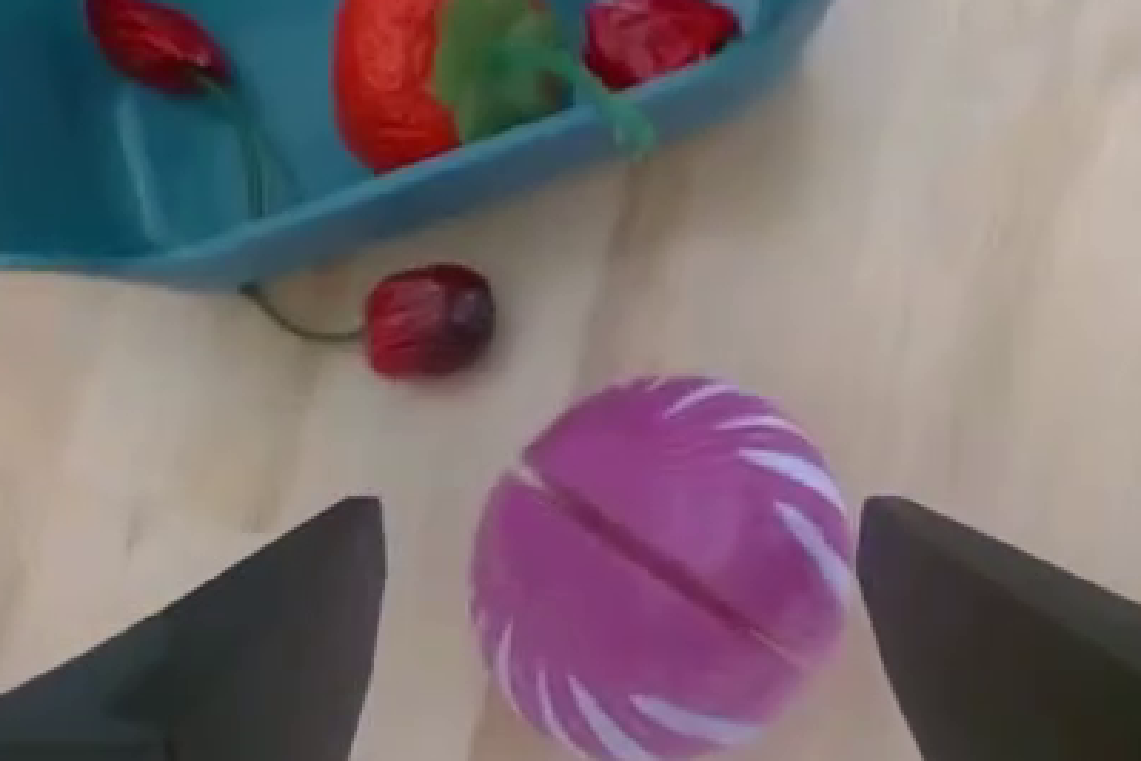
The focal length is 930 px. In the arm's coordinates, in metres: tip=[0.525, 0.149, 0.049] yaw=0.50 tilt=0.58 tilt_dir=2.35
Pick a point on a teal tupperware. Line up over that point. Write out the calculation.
Teal tupperware: at (278, 15)
Spot straight below the gripper: (644, 526)
Error right in the image ≈ -0.074 m
Error up in the image ≈ 0.100 m
Image right, in the arm's axes = (cos(yaw), sin(yaw)) = (cos(0.50), sin(0.50)) = (0.878, 0.479)
Image up, in the arm's axes = (-sin(yaw), cos(yaw)) = (-0.479, 0.878)
Move = error right × image right + error up × image up = -0.074 × (0.878, 0.479) + 0.100 × (-0.479, 0.878) = (-0.113, 0.052) m
Goal = tip + move = (0.525, 0.149) + (-0.113, 0.052) = (0.412, 0.201) m
Length of the move = √((-0.113)² + 0.052²) = 0.124 m
Lined up before the move (within 0.02 m)? 0.124 ≥ 0.02, so no
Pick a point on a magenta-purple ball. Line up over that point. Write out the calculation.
Magenta-purple ball: at (668, 571)
Spot straight below the gripper: (644, 526)
Error right in the image ≈ 0.002 m
Error up in the image ≈ -0.006 m
Image right, in the arm's axes = (cos(yaw), sin(yaw)) = (cos(0.50), sin(0.50)) = (0.878, 0.479)
Image up, in the arm's axes = (-sin(yaw), cos(yaw)) = (-0.479, 0.878)
Move = error right × image right + error up × image up = 0.002 × (0.878, 0.479) + (-0.006) × (-0.479, 0.878) = (0.005, -0.004) m
Goal = tip + move = (0.525, 0.149) + (0.005, -0.004) = (0.530, 0.145) m
Length of the move = √(0.005² + (-0.004)²) = 0.006 m
Lined up before the move (within 0.02 m)? 0.006 < 0.02, so yes
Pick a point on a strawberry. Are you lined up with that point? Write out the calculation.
Strawberry: at (429, 61)
Spot straight below the gripper: (644, 526)
Error right in the image ≈ -0.034 m
Error up in the image ≈ 0.072 m
Image right, in the arm's axes = (cos(yaw), sin(yaw)) = (cos(0.50), sin(0.50)) = (0.878, 0.479)
Image up, in the arm's axes = (-sin(yaw), cos(yaw)) = (-0.479, 0.878)
Move = error right × image right + error up × image up = -0.034 × (0.878, 0.479) + 0.072 × (-0.479, 0.878) = (-0.064, 0.047) m
Goal = tip + move = (0.525, 0.149) + (-0.064, 0.047) = (0.461, 0.196) m
Length of the move = √((-0.064)² + 0.047²) = 0.079 m
Lined up (within 0.02 m)? 0.079 ≥ 0.02, so no
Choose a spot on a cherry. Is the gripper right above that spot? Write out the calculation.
Cherry: at (429, 320)
Spot straight below the gripper: (644, 526)
Error right in the image ≈ -0.037 m
Error up in the image ≈ 0.034 m
Image right, in the arm's axes = (cos(yaw), sin(yaw)) = (cos(0.50), sin(0.50)) = (0.878, 0.479)
Image up, in the arm's axes = (-sin(yaw), cos(yaw)) = (-0.479, 0.878)
Move = error right × image right + error up × image up = -0.037 × (0.878, 0.479) + 0.034 × (-0.479, 0.878) = (-0.049, 0.012) m
Goal = tip + move = (0.525, 0.149) + (-0.049, 0.012) = (0.476, 0.161) m
Length of the move = √((-0.049)² + 0.012²) = 0.050 m
Lined up (within 0.02 m)? 0.050 ≥ 0.02, so no
